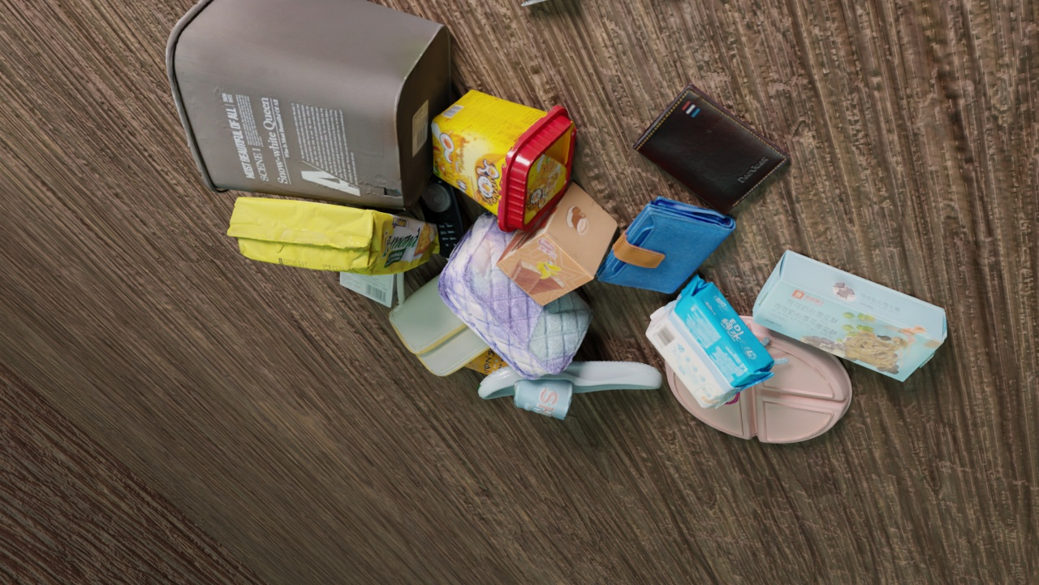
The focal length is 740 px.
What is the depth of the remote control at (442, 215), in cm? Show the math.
Edges: (430, 177), (454, 247)
Physical size across the line of sight: about 9.1 cm
Size in pixels = sqrt((454 - 430)^2 + (247 - 177)^2) = 74 px
Distance from the camera = focal length * physical size / size in pixels = 740 * 9.1 / 74 = 91.0 cm
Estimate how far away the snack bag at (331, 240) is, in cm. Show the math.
Edges: (228, 226), (437, 253)
Physical size across the line of sight: about 23.6 cm
Size in pixels = sqrt((437 - 228)^2 + (253 - 226)^2) = 211 px
Distance from the camera = focal length * physical size / size in pixels = 740 * 23.6 / 211 = 82.8 cm
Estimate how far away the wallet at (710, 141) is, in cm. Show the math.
Edges: (661, 112), (758, 186)
Physical size across the line of sight: about 11.9 cm
Size in pixels = sqrt((758 - 661)^2 + (186 - 112)^2) = 122 px
Distance from the camera = focal length * physical size / size in pixels = 740 * 11.9 / 122 = 72.2 cm
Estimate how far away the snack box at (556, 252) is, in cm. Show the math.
Edges: (521, 289), (602, 208)
Physical size across the line of sight: about 13.1 cm
Size in pixels = sqrt((602 - 521)^2 + (289 - 208)^2) = 115 px
Distance from the camera = focal length * physical size / size in pixels = 740 * 13.1 / 115 = 84.3 cm
